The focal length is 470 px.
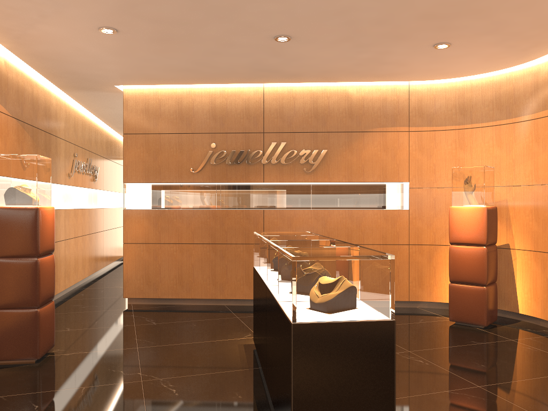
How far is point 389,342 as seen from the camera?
272cm

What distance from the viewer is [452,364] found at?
4500 millimetres

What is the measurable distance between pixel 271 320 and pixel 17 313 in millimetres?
2612

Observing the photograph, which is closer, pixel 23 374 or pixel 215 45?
pixel 23 374

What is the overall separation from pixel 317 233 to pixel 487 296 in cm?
243

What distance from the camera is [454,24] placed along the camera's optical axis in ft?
15.5

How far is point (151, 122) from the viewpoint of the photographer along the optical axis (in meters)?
7.19

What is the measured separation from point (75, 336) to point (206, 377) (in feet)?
7.04

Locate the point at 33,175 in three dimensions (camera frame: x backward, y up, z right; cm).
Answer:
(-456, 29, -231)

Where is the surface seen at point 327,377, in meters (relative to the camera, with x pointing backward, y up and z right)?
(-2.68, -0.97, 0.30)

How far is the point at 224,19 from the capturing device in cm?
459

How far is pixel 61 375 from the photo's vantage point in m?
4.22

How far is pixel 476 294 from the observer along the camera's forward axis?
5.83 m

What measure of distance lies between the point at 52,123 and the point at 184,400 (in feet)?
17.3

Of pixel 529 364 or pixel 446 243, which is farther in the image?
pixel 446 243

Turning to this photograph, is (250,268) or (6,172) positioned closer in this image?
(6,172)

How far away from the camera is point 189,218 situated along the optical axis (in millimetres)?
7161

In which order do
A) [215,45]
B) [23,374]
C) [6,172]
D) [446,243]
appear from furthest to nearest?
[446,243] → [215,45] → [6,172] → [23,374]

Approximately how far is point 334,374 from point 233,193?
468 cm

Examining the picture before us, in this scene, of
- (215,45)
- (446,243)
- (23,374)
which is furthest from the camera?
(446,243)

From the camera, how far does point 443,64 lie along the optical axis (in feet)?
19.9

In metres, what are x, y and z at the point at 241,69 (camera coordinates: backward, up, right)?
(-6.27, 1.80, -0.43)

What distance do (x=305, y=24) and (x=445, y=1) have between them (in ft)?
4.32
